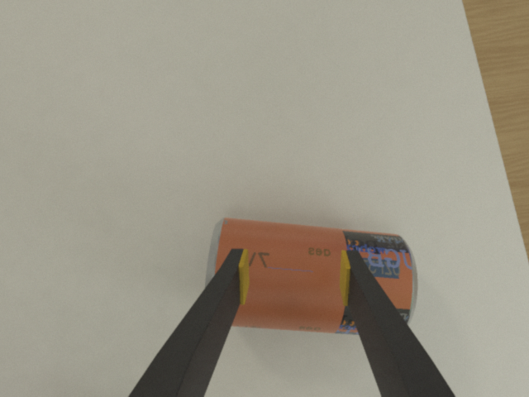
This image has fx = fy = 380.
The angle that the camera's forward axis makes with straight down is 9°.
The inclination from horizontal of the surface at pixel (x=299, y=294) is 15°.
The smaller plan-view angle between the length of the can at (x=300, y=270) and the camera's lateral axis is 6°.
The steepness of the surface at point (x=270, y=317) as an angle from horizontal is 44°.
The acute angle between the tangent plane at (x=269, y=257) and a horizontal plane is 19°.
